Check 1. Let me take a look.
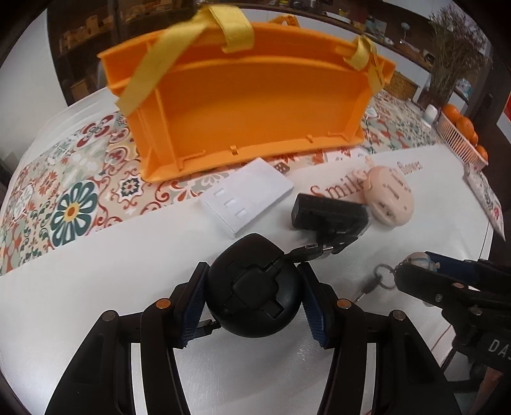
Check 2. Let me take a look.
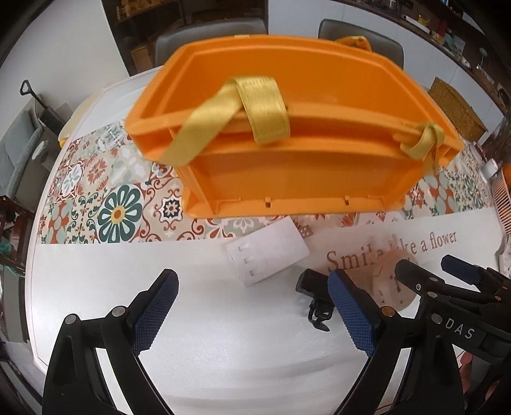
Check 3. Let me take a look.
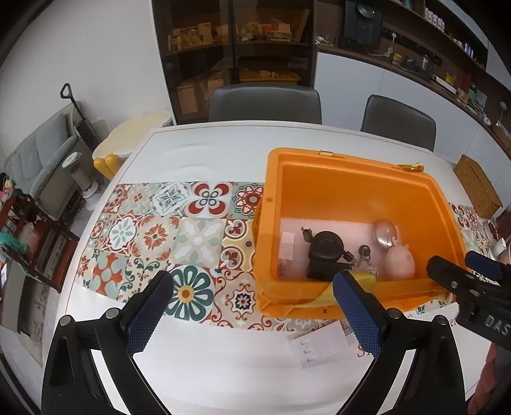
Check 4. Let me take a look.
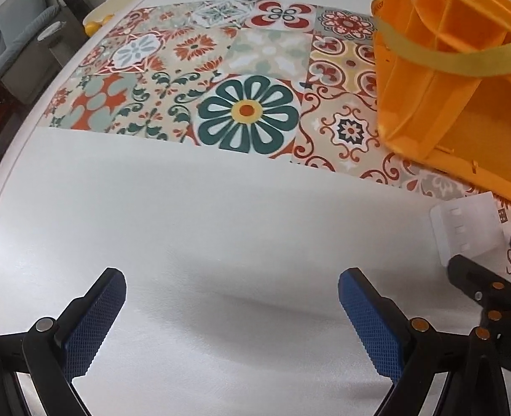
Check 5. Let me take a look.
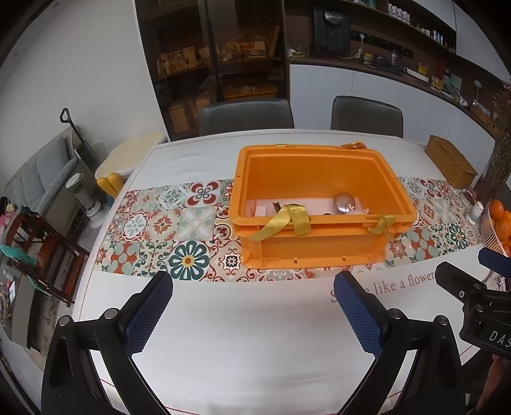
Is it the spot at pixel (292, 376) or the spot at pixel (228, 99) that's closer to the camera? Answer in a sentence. Pretty sure it's the spot at pixel (292, 376).
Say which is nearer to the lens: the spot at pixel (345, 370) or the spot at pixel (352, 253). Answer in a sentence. Pretty sure it's the spot at pixel (345, 370).
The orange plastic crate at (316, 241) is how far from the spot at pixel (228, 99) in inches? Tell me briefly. Best guess: 45.9 inches.
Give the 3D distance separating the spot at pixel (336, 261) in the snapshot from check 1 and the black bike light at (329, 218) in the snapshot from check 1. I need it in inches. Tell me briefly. Straight line: 1.6 inches.
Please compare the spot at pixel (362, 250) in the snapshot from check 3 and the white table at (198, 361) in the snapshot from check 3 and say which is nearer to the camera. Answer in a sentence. It's the white table at (198, 361) in the snapshot from check 3.
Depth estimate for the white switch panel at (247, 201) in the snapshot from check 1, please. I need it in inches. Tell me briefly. 6.6 inches from the camera.
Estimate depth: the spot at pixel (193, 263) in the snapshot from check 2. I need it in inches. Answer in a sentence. I'd say 8.3 inches.
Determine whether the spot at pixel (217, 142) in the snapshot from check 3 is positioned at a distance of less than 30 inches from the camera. Yes
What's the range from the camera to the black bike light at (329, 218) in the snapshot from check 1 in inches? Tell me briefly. About 6.0 inches.
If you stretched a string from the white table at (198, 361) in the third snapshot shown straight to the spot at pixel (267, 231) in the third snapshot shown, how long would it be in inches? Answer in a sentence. My estimate is 8.8 inches.
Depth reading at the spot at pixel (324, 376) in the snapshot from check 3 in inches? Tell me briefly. 7.9 inches from the camera.
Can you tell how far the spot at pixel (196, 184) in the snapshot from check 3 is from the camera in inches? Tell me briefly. Maybe 16.9 inches.
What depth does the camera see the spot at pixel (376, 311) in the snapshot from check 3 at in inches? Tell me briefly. 2.7 inches from the camera.
